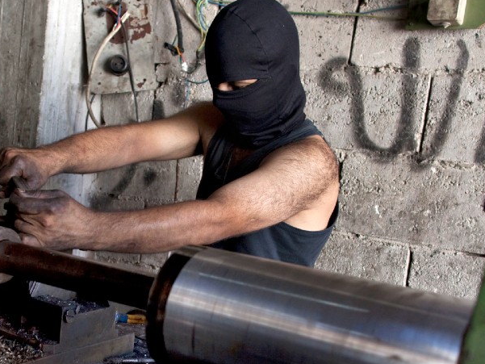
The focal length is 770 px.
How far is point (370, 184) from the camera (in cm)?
177.2
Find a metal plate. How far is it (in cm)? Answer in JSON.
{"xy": [118, 43], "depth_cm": 209.5}
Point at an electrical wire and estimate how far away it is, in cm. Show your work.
Position in the image: (97, 61)
Opposite edges: (89, 118), (123, 13)
Span in pixels = sqrt((123 - 89)**2 + (118 - 13)**2) = 110 px
Actual span ~ 30.4 cm
Distance from the camera = focal length * actual span / span in pixels = 770 * 30.4 / 110 = 212.8 cm
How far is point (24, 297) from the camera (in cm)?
119.9
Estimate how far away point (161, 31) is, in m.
2.060
